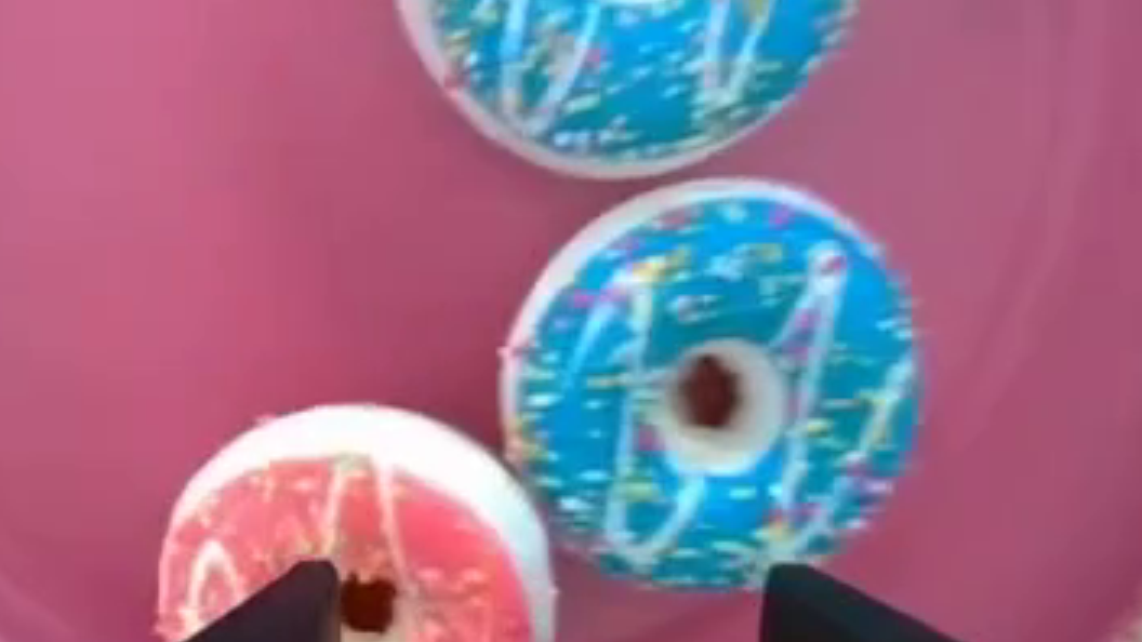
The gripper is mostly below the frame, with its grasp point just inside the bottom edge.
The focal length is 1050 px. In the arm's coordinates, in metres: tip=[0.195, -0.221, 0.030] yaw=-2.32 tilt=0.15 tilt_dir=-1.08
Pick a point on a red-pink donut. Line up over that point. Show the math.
Red-pink donut: at (355, 484)
Going straight down, the gripper lands at: (529, 608)
Error right in the picture ~ -0.020 m
Error up in the picture ~ 0.014 m
Picture right, in the arm's axes = (cos(yaw), sin(yaw)) = (cos(-2.32), sin(-2.32)) = (-0.681, -0.732)
Picture up, in the arm's axes = (-sin(yaw), cos(yaw)) = (0.732, -0.681)
Move = error right * picture right + error up * picture up = -0.020 * (-0.681, -0.732) + 0.014 * (0.732, -0.681) = (0.024, 0.005) m
New position = tip + move = (0.195, -0.221) + (0.024, 0.005) = (0.219, -0.216) m
Length of the move = sqrt(0.024**2 + 0.005**2) = 0.025 m
Lined up before moving (within 0.02 m)? 0.025 >= 0.02, so no
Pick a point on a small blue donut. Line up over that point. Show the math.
Small blue donut: at (708, 351)
Going straight down, the gripper lands at: (529, 608)
Error right in the picture ~ 0.021 m
Error up in the picture ~ 0.028 m
Picture right, in the arm's axes = (cos(yaw), sin(yaw)) = (cos(-2.32), sin(-2.32)) = (-0.681, -0.732)
Picture up, in the arm's axes = (-sin(yaw), cos(yaw)) = (0.732, -0.681)
Move = error right * picture right + error up * picture up = 0.021 * (-0.681, -0.732) + 0.028 * (0.732, -0.681) = (0.006, -0.034) m
New position = tip + move = (0.195, -0.221) + (0.006, -0.034) = (0.201, -0.255) m
Length of the move = sqrt(0.006**2 + (-0.034)**2) = 0.035 m
Lined up before moving (within 0.02 m)? 0.035 >= 0.02, so no
